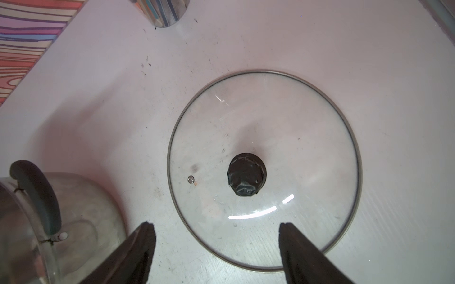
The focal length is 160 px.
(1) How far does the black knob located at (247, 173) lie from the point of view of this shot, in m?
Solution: The black knob located at (247, 173) appears at a camera distance of 0.164 metres.
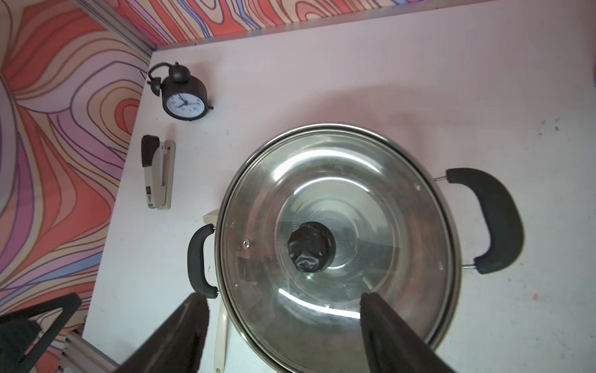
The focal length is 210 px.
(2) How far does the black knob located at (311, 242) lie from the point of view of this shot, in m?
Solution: The black knob located at (311, 242) appears at a camera distance of 0.187 metres.
